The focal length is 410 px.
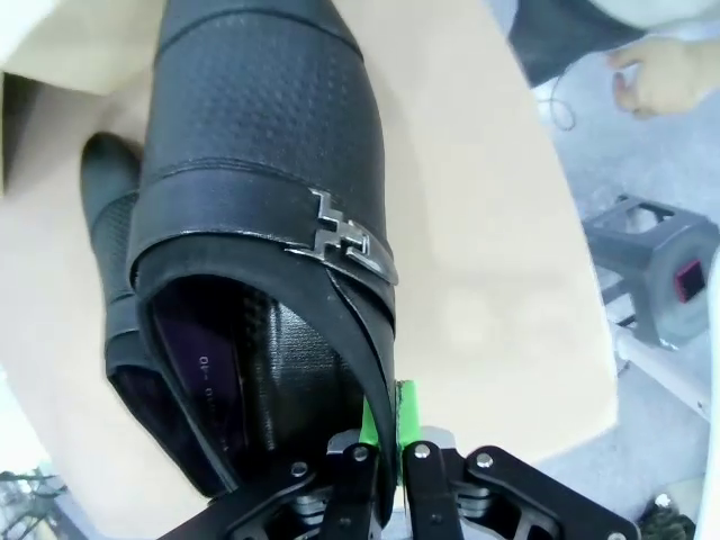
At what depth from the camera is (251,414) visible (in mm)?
132

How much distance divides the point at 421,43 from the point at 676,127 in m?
1.256

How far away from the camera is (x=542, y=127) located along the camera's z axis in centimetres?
23.9

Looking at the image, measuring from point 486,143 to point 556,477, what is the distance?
1.443 metres

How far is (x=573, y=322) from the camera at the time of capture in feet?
0.862

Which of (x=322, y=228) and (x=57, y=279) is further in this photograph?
(x=57, y=279)

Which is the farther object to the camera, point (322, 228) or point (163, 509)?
point (163, 509)

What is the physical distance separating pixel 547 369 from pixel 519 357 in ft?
0.084

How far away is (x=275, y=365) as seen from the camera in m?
0.136

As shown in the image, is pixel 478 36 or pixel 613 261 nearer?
pixel 478 36

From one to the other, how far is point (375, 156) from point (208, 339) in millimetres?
81

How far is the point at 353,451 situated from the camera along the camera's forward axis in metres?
0.101

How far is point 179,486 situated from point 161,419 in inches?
6.56

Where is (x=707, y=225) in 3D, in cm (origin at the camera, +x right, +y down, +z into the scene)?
(76.3, -12.0, 65.3)

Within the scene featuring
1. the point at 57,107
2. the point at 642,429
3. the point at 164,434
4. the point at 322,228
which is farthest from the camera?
the point at 642,429

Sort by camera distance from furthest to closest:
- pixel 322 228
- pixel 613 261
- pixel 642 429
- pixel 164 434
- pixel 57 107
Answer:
pixel 642 429
pixel 613 261
pixel 57 107
pixel 164 434
pixel 322 228

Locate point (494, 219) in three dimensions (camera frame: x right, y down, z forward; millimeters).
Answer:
(89, -39, 255)

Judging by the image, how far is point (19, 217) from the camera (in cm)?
30.1

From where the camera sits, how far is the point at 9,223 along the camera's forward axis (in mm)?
304

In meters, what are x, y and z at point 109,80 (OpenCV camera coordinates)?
(-0.190, -0.152, 0.243)

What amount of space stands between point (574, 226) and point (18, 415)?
712mm

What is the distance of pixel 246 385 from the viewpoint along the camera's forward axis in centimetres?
13.3

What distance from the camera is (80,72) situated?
0.690ft
